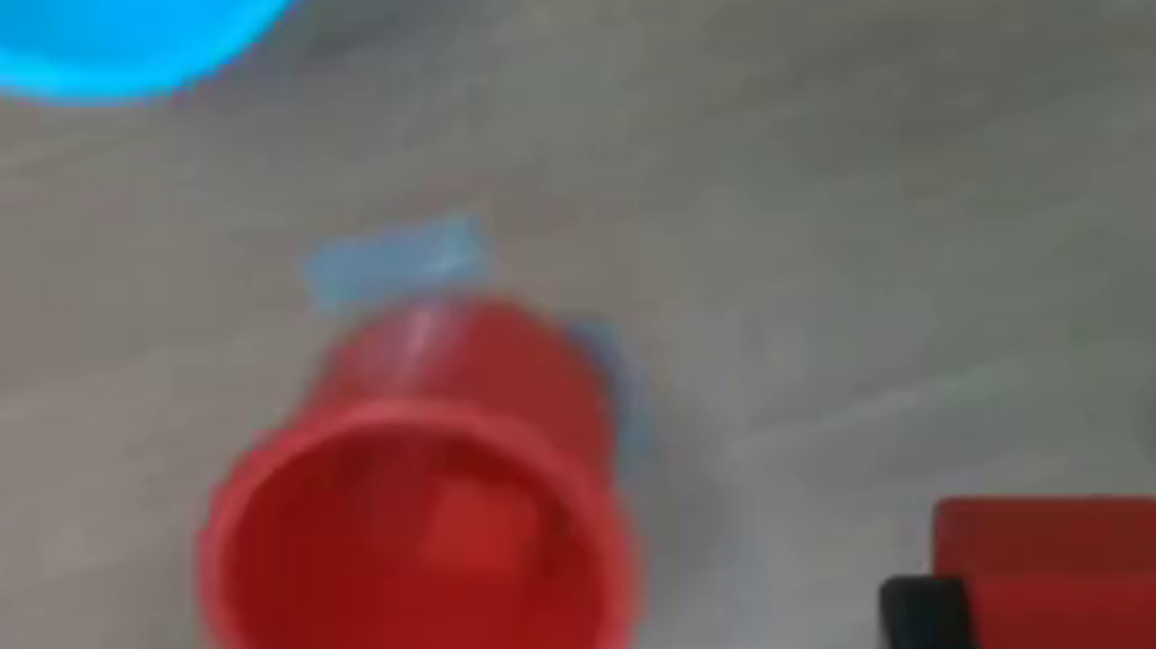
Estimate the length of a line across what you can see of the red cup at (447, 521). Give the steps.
True size ≈ 8.8 cm
Endpoints: (207, 521), (628, 521)
Apparent size = 628 − 207 = 421 px
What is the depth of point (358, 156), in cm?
40.4
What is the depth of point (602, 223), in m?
0.412
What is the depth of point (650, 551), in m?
0.445
